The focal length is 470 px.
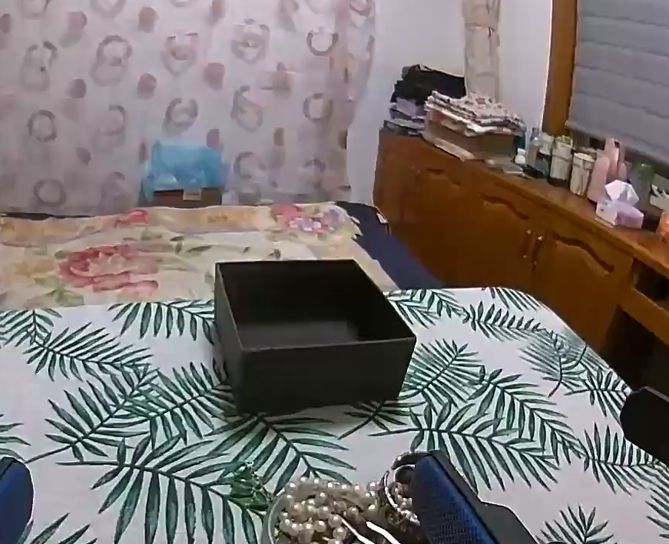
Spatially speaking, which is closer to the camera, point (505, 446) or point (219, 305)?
point (505, 446)

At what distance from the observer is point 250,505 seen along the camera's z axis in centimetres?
24.5

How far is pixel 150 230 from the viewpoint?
51.49 inches

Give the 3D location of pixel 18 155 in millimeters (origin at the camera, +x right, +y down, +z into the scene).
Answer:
(-1352, -564, 1706)

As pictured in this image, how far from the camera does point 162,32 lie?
1789 mm

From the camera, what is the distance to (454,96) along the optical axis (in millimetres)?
2111

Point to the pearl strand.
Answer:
(301, 542)

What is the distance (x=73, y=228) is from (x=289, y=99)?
48.27 inches

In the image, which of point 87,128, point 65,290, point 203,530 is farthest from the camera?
point 87,128

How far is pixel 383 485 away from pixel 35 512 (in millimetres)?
201

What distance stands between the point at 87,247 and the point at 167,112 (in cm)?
100.7

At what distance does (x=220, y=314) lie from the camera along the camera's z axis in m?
0.366

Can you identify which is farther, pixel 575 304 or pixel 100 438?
pixel 575 304

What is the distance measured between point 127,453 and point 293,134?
6.794 ft

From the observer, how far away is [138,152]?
1.959m

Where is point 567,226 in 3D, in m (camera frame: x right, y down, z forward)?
(0.750, -0.160, 1.378)

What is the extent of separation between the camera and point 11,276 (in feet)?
3.181

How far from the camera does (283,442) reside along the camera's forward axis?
0.295 m
